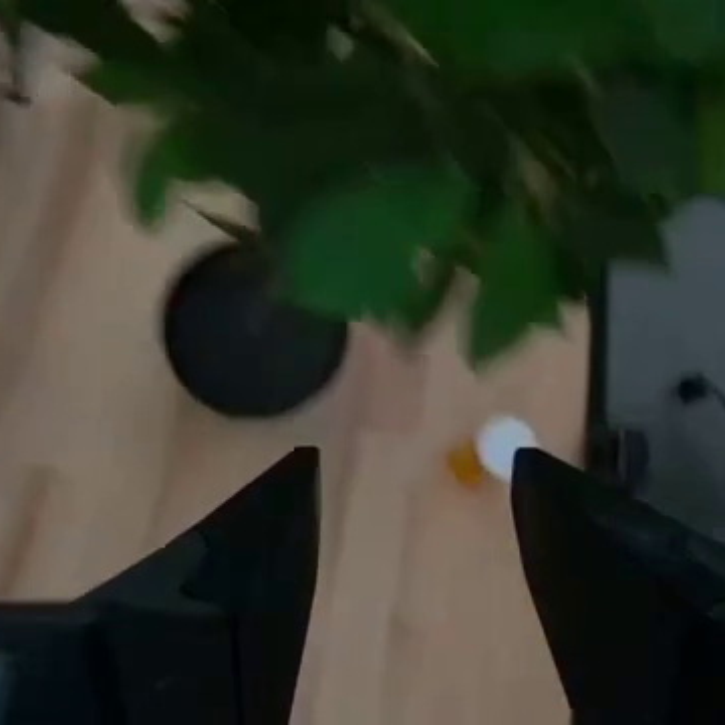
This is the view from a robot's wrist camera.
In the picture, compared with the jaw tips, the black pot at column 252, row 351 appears higher.
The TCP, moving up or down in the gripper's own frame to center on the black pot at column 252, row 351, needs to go 79 millimetres down.
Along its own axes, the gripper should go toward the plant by 15 millimetres to the right and 54 millimetres up.
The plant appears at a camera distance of 135 millimetres.
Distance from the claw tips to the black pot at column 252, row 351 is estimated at 326 millimetres.
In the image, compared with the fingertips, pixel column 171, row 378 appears higher.
